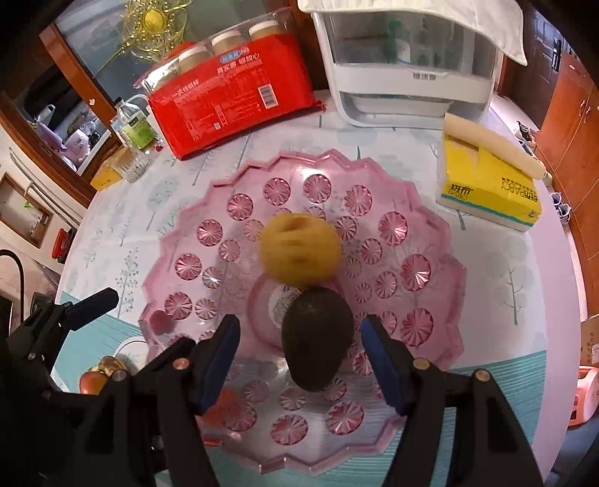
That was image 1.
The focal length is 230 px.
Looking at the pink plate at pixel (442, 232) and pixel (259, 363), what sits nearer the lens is the pink plate at pixel (442, 232).
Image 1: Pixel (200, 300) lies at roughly 0.22 m from the camera.
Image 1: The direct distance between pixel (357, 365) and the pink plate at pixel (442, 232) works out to 0.12 m.
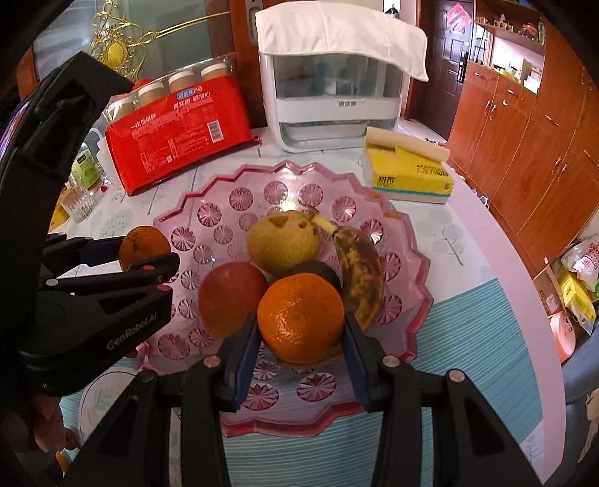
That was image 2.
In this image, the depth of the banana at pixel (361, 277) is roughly 0.18 m.
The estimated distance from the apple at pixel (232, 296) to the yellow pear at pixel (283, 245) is 0.06 m.
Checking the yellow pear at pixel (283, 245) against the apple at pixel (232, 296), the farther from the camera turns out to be the yellow pear.
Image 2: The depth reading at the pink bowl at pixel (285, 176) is 0.27 m.
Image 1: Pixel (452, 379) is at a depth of 0.06 m.
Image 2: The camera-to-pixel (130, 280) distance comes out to 0.09 m.
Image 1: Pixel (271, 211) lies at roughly 0.24 m from the camera.
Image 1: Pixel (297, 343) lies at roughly 0.15 m from the camera.
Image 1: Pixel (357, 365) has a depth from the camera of 0.17 m.
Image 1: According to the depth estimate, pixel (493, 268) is 0.18 m from the camera.
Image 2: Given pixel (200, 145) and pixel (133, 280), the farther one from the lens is pixel (200, 145).
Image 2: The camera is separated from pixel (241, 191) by 0.26 m.
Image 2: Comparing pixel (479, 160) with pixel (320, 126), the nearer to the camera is pixel (320, 126).
